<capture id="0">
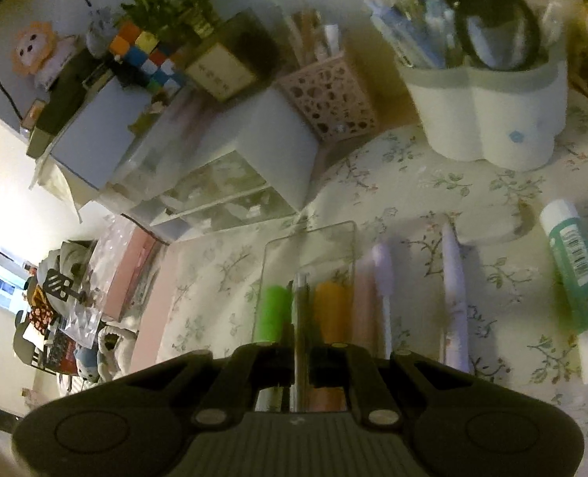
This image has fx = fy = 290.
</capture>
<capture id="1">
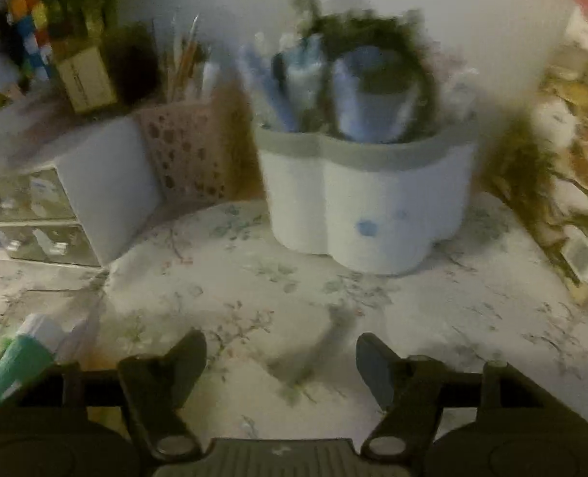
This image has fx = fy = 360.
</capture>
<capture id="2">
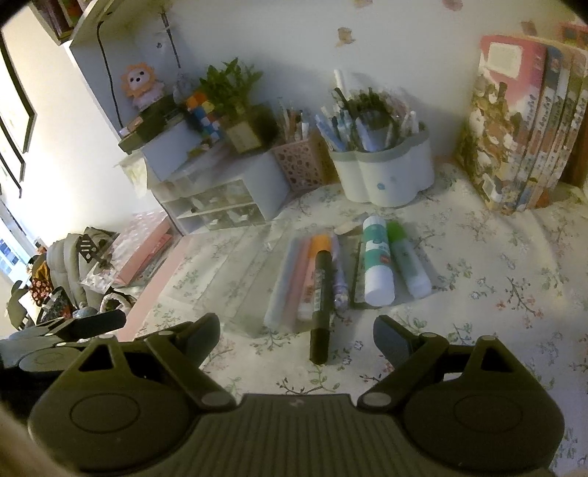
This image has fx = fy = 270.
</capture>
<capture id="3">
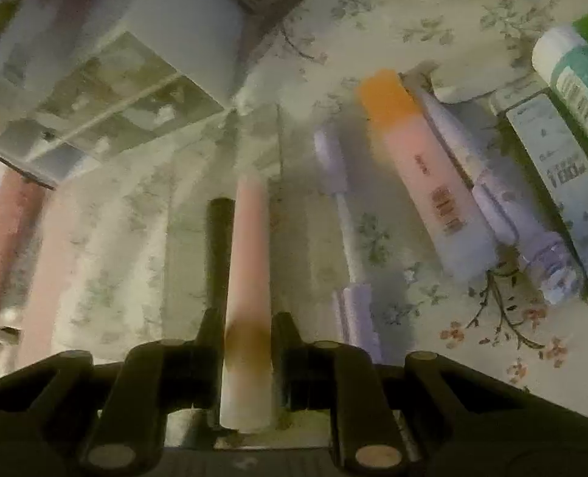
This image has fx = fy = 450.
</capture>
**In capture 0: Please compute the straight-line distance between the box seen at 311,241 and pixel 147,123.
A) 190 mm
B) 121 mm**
A

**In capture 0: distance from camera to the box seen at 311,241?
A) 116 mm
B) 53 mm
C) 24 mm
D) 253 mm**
D

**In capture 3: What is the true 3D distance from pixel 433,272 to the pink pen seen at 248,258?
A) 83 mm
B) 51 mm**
A

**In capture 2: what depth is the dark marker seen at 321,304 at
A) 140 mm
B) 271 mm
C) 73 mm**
B

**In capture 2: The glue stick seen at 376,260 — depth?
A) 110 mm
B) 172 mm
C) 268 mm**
C

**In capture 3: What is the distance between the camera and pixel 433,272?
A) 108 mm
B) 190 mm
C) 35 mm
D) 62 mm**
B

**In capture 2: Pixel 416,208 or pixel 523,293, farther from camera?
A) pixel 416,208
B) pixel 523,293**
A

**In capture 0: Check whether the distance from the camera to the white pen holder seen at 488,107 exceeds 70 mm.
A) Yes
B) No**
A

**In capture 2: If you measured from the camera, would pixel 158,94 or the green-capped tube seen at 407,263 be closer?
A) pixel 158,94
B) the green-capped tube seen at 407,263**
B

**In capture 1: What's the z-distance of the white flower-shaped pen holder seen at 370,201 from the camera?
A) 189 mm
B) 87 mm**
A

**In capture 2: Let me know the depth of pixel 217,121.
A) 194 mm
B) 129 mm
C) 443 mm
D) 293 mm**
C

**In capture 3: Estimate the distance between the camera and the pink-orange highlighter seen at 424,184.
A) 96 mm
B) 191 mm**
B

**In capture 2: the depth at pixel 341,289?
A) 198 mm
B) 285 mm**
B

